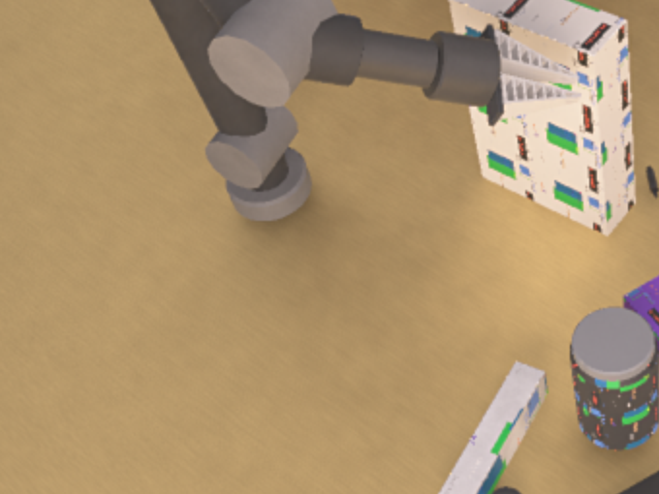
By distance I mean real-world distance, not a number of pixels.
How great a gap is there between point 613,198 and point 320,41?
497 mm

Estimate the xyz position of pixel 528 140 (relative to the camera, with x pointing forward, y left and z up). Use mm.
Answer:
(1430, -228, 123)

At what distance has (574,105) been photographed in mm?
1321

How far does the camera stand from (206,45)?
1410 millimetres

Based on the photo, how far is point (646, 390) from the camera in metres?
1.20

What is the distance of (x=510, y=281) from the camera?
4.755ft

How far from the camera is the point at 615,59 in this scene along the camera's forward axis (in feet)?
4.20

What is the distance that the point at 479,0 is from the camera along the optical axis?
132.8cm

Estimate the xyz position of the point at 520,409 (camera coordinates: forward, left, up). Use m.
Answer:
(1.289, -0.199, -0.169)

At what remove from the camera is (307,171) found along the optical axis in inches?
62.73

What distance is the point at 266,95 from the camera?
1.09m
